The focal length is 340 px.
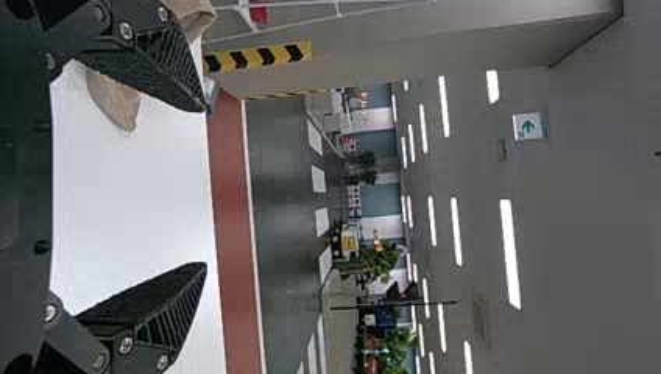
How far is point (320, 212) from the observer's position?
7.620 metres

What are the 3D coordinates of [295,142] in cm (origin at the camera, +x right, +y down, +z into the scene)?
(-65.6, -70.1, 553.4)

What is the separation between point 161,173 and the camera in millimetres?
482

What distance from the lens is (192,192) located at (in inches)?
22.04

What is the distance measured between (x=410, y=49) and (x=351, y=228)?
7.299 metres

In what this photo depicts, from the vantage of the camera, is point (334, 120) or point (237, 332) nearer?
point (237, 332)

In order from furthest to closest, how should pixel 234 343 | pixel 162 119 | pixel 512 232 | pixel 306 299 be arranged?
pixel 306 299
pixel 512 232
pixel 234 343
pixel 162 119

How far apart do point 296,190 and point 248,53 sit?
3.193 meters

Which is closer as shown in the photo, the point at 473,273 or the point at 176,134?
the point at 176,134

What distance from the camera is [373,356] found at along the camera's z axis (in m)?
11.008

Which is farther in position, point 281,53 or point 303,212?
point 303,212

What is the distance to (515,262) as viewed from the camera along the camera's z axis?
12.516 feet

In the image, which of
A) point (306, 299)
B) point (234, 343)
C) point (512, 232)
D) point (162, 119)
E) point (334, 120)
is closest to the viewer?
point (162, 119)

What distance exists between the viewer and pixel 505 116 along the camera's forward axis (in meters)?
3.760

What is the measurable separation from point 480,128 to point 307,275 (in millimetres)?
3438

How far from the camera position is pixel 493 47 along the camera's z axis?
236.2 cm

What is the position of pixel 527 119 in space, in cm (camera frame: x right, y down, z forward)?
(167.3, -57.8, 292.9)

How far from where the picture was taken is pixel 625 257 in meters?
2.152

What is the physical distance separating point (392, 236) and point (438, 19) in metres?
8.951

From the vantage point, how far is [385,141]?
10.581 metres

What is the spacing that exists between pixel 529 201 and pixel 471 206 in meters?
1.935

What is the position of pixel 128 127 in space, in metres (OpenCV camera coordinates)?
(-0.246, -0.070, 0.399)

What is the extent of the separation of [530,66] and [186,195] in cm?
302.7
